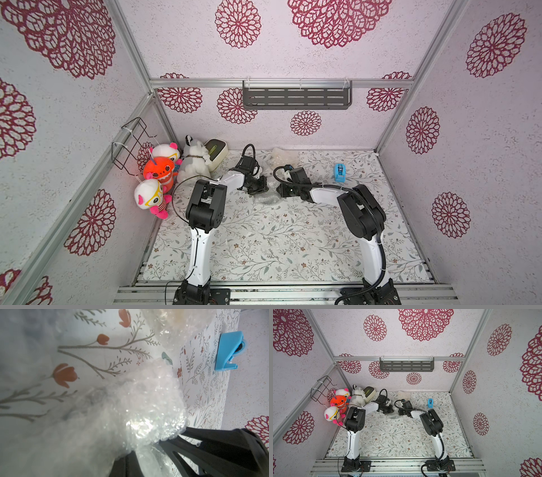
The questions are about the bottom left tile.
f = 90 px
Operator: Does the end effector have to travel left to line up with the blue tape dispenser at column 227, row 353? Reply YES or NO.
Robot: NO
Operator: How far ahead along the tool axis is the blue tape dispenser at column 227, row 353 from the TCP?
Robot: 246 millimetres in the pointing direction.
